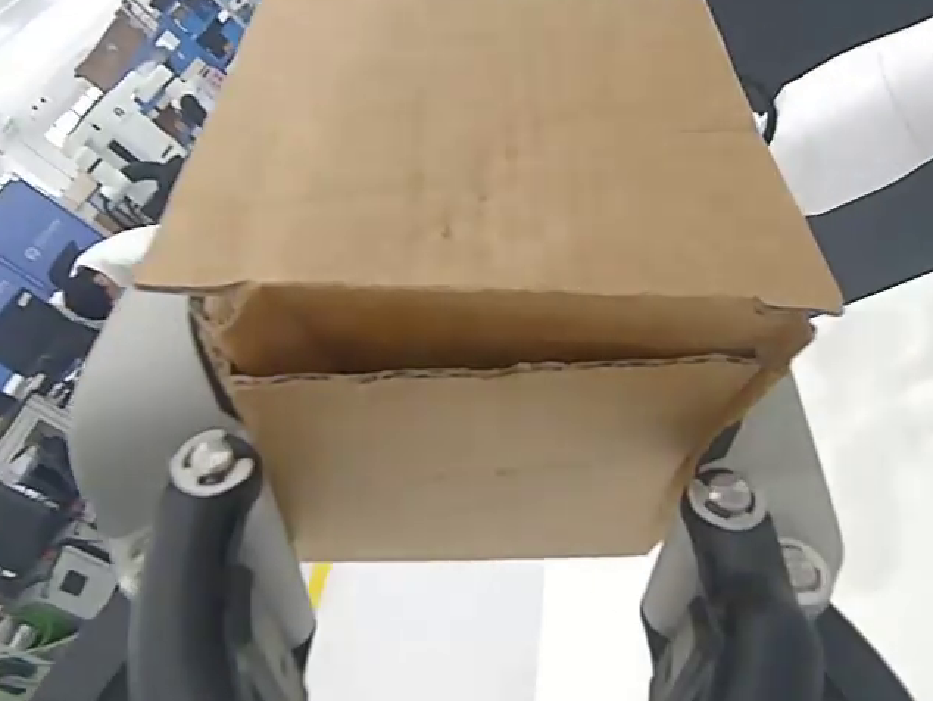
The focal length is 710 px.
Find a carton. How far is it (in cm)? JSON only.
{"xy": [468, 198], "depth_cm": 9.0}
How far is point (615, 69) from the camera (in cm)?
10.9
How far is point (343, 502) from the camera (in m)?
0.115
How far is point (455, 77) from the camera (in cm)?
10.6
